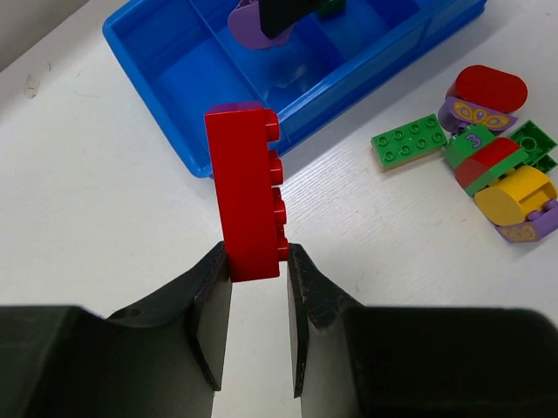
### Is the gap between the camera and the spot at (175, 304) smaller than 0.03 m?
Nope.

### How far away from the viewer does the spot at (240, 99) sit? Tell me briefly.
About 0.388 m.

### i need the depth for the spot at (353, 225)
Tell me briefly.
0.352 m.

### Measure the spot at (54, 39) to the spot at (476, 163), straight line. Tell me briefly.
Roughly 0.526 m.

